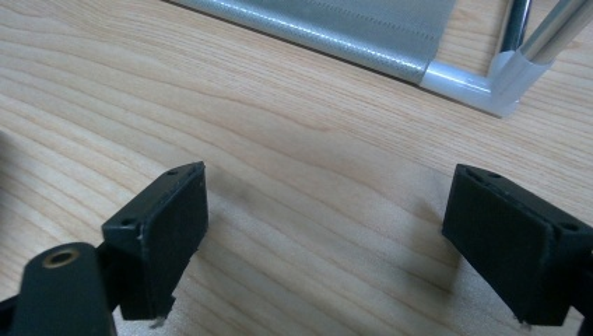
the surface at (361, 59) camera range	0.132 m.
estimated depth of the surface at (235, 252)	0.099 m.
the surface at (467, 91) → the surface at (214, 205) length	0.107 m.
